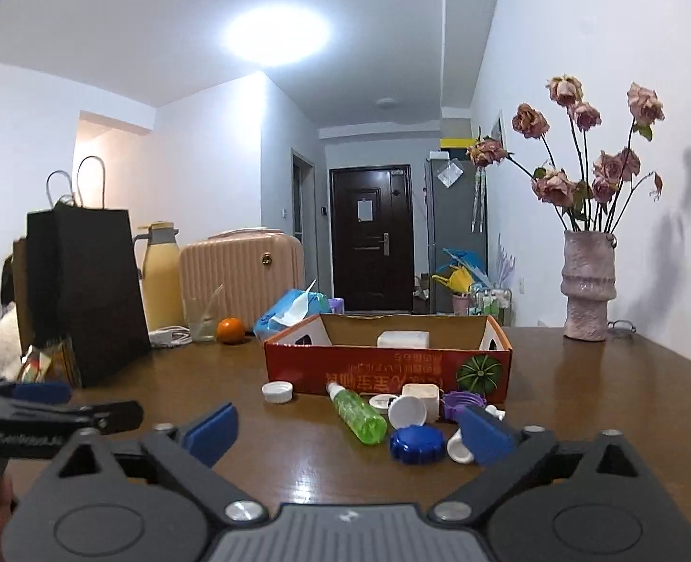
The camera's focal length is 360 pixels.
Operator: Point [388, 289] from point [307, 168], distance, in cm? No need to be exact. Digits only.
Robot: 203
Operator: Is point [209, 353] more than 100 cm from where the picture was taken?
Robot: No.
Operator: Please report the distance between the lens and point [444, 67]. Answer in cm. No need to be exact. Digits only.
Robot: 268
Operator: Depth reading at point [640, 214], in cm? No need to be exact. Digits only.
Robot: 66
